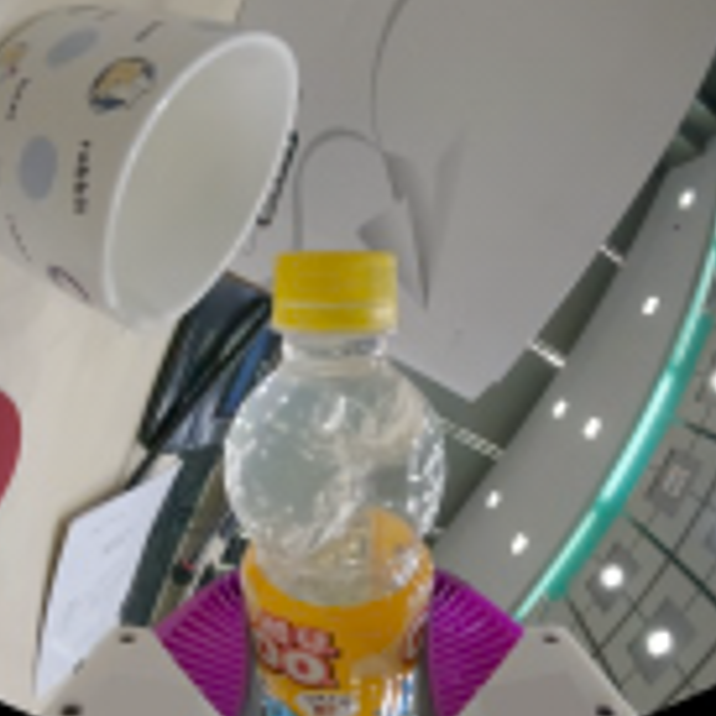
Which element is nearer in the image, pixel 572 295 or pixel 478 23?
pixel 478 23

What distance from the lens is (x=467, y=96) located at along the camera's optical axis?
179 millimetres

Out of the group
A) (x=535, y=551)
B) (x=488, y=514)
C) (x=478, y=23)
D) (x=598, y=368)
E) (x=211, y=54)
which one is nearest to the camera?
(x=211, y=54)

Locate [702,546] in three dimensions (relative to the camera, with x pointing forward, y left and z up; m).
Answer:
(1.790, -1.924, -0.981)

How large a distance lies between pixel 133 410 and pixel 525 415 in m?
5.43

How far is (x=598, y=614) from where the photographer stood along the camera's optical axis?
7.616ft

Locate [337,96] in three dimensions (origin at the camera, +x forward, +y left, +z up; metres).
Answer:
(0.197, 0.009, 0.128)

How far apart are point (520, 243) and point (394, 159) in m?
0.07

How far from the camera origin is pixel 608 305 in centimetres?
447.2

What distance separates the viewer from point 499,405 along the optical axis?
5253 mm

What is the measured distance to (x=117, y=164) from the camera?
7.3 centimetres

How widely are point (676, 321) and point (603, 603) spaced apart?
2288 millimetres

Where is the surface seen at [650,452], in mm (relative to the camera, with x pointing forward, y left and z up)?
(2794, -2156, -643)

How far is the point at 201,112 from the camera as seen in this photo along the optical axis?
138 mm

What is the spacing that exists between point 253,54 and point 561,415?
486.4 centimetres

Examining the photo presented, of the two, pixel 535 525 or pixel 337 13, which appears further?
pixel 535 525

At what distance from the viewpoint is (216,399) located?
1.380 ft

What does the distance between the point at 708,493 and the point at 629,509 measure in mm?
779

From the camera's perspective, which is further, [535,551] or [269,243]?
[535,551]

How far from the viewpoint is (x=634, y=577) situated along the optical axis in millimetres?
2219

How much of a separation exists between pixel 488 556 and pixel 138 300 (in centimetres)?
479.8

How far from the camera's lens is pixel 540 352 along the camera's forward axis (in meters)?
5.02

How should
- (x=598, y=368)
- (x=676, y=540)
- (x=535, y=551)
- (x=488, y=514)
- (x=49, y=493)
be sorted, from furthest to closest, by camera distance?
(x=488, y=514) → (x=598, y=368) → (x=535, y=551) → (x=676, y=540) → (x=49, y=493)
